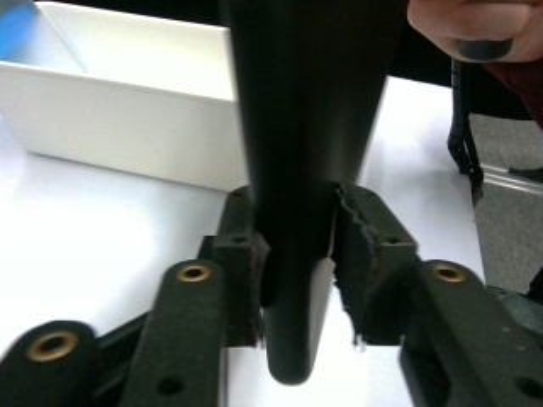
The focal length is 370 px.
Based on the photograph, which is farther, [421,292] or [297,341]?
[297,341]

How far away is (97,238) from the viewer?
0.268 meters

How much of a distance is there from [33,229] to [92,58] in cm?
16.5

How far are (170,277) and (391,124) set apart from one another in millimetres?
354

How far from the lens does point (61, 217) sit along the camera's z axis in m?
0.278

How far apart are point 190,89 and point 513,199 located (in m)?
1.292

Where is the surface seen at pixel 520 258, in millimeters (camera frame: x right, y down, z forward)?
(742, 165, 1106)

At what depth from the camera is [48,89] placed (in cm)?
25.2

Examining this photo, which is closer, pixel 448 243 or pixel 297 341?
pixel 297 341

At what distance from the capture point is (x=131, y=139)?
27.5 cm

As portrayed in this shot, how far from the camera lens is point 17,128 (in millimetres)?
291

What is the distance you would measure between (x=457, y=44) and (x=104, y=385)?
0.203 meters

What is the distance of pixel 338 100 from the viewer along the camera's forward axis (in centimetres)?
8.3

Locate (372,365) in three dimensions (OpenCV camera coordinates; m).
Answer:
(0.061, 0.098, 0.224)

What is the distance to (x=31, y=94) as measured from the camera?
258mm

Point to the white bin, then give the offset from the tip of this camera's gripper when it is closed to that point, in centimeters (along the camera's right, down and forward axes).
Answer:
[116, 102], offset (-11.3, -7.6, 13.5)

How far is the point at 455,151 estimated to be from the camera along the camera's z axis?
31.7 cm
